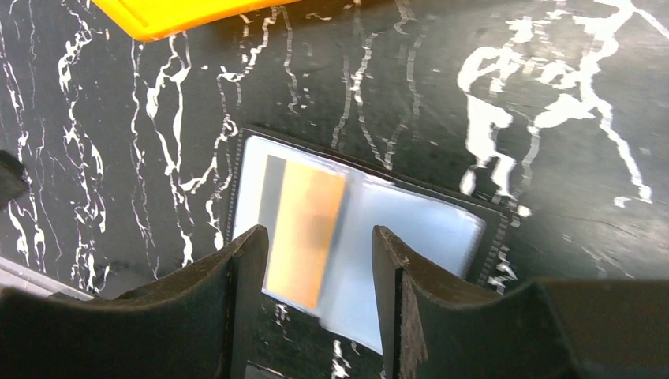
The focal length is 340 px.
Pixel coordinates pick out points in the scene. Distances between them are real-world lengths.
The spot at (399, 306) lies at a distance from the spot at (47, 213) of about 395 mm.
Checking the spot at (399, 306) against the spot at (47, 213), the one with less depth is the spot at (399, 306).
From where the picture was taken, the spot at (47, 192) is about 331 mm away.
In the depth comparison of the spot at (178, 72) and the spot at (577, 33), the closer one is the spot at (577, 33).
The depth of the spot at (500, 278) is 165 mm.
